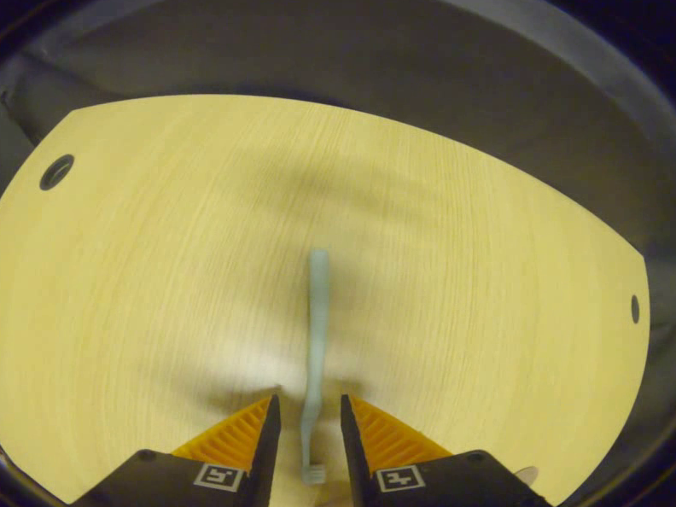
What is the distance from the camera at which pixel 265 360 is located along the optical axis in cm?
15.6

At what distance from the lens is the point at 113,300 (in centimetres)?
14.5

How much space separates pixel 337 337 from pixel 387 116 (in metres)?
0.25

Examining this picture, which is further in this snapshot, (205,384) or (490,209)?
(490,209)

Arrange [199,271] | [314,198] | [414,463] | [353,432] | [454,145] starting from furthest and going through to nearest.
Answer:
[454,145], [314,198], [199,271], [353,432], [414,463]

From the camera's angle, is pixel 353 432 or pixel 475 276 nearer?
pixel 353 432

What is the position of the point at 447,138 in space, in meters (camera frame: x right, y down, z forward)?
(0.122, -0.146, 0.261)

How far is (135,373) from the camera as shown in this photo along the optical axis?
13.0 cm

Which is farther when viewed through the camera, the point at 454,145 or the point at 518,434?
the point at 454,145

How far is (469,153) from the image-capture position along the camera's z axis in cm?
25.9

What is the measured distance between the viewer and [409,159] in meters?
0.24

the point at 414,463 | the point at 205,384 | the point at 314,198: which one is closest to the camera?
the point at 414,463

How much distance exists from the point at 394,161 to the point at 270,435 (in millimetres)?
247

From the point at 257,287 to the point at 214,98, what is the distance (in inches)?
9.64

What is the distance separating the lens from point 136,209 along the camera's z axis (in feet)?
0.57

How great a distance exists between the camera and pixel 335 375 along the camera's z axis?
16.1 cm

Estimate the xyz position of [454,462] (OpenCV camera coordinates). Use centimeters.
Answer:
(4.4, 8.1, 6.2)

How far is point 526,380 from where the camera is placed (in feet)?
0.57

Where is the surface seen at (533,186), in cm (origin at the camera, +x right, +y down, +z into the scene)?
(24.2, -10.0, 26.3)

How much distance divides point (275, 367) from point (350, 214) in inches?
5.25

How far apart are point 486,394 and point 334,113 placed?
1.048 ft

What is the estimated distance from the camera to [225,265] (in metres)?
0.17

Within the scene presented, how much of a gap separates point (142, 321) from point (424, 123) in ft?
1.06
